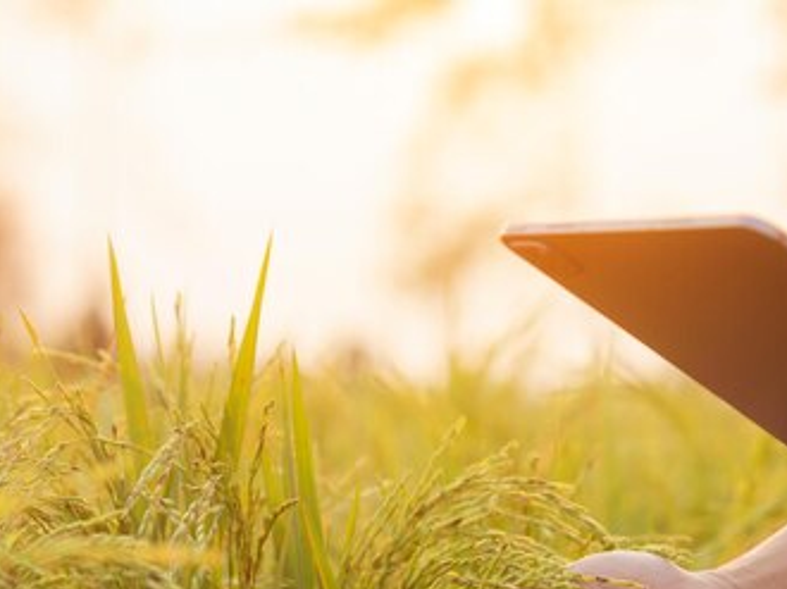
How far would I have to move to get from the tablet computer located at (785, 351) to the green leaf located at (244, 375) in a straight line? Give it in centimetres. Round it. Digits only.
29
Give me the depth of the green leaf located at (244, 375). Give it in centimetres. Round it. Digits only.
136
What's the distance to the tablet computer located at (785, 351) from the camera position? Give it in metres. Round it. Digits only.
1.25
